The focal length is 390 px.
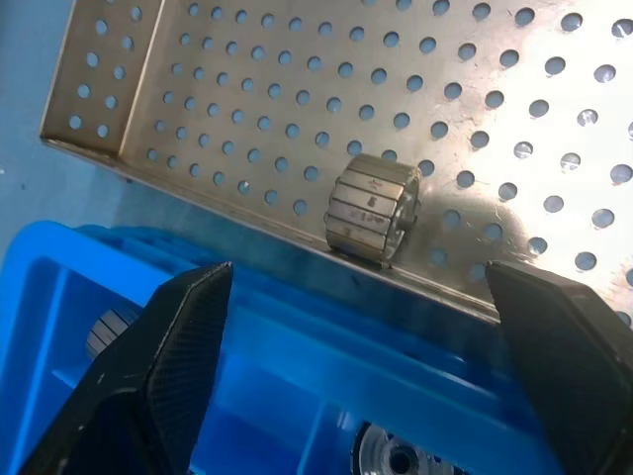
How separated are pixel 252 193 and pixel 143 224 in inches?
2.89

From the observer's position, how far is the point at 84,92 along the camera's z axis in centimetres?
19.6

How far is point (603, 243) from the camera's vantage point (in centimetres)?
13.1

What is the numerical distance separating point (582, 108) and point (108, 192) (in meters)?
0.233

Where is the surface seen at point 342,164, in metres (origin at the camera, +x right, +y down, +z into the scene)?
(0.013, -0.033, 0.168)

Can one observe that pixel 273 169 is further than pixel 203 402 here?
Yes

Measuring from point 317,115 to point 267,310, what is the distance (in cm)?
9.6

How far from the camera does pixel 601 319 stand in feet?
0.221

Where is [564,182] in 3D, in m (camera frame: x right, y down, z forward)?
(0.089, -0.021, 0.136)

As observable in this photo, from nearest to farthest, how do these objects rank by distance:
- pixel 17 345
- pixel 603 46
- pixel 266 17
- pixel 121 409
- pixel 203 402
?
1. pixel 121 409
2. pixel 203 402
3. pixel 603 46
4. pixel 17 345
5. pixel 266 17

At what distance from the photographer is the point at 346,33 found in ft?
0.553

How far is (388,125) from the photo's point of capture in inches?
6.31

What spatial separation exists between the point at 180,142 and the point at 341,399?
0.157m

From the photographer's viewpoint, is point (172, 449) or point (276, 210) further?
point (276, 210)

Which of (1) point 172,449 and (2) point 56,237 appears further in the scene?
(2) point 56,237

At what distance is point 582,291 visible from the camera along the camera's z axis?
0.246 feet

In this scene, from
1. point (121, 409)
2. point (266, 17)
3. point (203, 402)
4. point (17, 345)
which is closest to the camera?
point (121, 409)

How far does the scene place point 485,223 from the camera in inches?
5.75

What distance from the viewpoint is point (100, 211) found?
0.227 m

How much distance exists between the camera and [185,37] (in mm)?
203

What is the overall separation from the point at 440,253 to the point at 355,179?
1.78 inches

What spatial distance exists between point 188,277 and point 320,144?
0.342 feet

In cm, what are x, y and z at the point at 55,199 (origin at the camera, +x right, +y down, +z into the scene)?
(-16.3, -2.6, 24.3)
